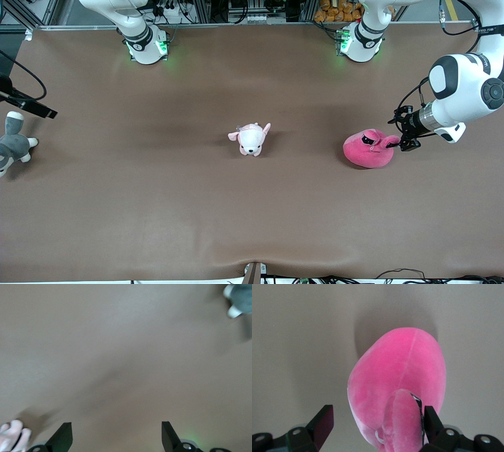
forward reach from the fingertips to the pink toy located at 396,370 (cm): 1.3
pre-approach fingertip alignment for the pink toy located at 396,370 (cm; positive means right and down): (1.8, -4.5)
